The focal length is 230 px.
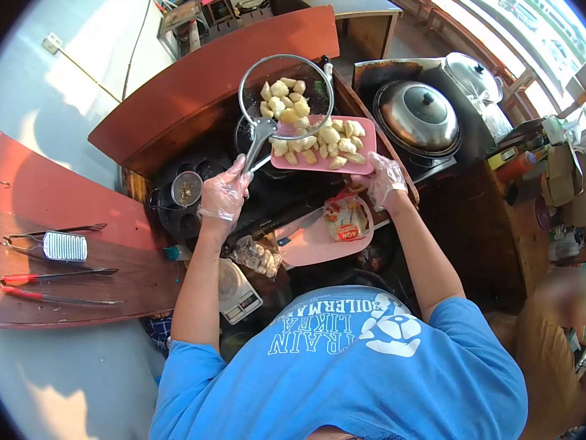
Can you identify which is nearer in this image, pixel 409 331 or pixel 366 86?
pixel 409 331

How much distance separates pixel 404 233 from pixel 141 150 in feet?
2.720

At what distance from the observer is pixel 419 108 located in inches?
22.13

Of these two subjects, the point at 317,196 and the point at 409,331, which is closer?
the point at 409,331

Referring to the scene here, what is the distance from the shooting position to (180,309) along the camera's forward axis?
1.148 feet

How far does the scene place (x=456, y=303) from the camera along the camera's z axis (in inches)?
11.58

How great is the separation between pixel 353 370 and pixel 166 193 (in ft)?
2.470

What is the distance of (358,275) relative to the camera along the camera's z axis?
0.608 m

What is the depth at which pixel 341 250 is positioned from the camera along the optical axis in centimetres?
75.5

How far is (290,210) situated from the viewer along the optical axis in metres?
0.762

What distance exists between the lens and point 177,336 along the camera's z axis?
342 mm

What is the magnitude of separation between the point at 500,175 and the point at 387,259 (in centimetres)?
67.7

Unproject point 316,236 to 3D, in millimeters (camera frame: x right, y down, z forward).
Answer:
(78, 57, 765)

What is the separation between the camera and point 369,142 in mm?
471

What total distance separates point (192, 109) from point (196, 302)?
0.581m

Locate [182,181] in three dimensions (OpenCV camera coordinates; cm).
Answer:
(-37.5, -13.1, 69.2)

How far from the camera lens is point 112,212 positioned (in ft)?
1.674

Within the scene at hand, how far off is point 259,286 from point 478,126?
1.003 meters

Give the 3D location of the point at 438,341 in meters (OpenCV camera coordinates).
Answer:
(0.183, 0.154, 0.211)

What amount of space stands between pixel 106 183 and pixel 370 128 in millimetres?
875
